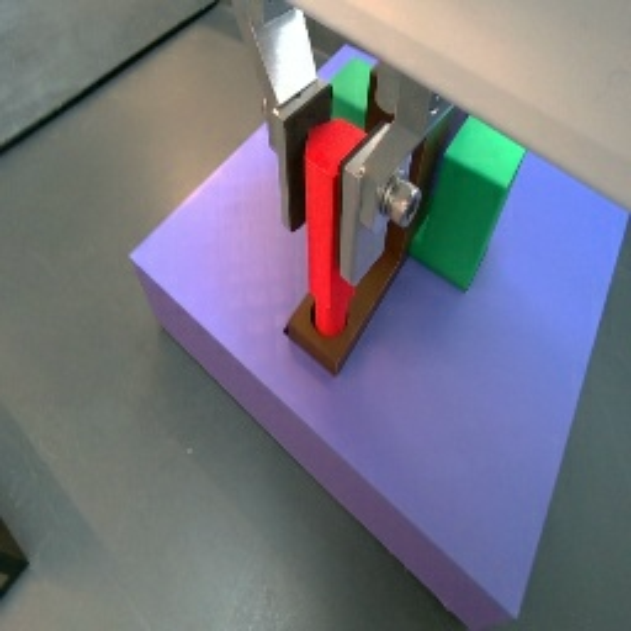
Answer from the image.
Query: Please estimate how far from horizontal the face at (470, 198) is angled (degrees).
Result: 86 degrees
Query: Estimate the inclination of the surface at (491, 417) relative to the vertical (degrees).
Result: 89 degrees
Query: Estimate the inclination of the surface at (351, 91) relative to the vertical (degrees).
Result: 86 degrees
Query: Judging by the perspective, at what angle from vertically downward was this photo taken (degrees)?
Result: 35 degrees
